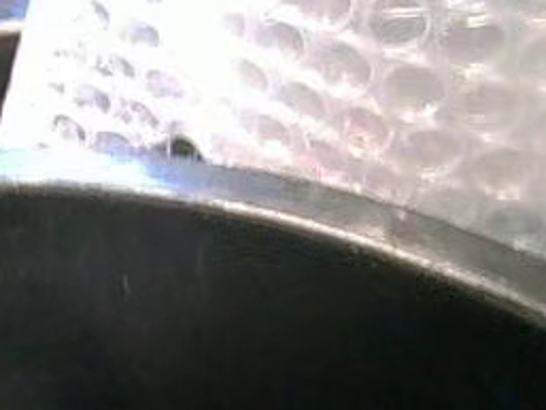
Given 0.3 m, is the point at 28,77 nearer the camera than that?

Yep.

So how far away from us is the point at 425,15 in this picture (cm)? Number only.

11.7

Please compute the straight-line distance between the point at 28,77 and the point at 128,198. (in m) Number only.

0.069

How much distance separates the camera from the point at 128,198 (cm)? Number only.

12.2

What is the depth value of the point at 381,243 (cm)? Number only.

11.7

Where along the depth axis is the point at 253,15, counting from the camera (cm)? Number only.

12.9

